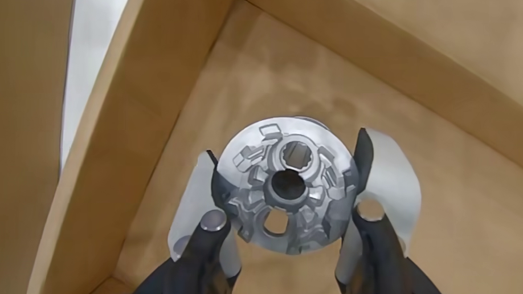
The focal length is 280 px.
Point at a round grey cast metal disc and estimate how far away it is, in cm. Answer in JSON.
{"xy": [287, 164], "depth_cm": 11.0}
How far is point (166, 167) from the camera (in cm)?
18.6
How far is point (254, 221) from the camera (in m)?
0.110
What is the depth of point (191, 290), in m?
0.066
